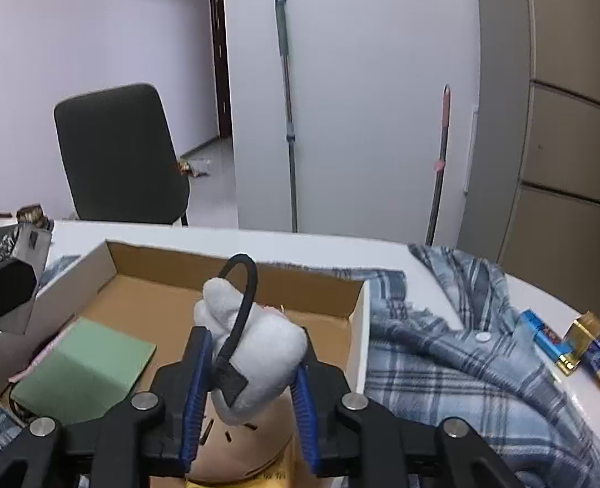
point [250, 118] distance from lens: 1.272 meters
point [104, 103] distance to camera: 0.815 meters
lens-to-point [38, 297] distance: 0.206 meters
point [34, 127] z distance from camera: 1.451 meters
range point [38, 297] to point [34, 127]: 1.948 meters
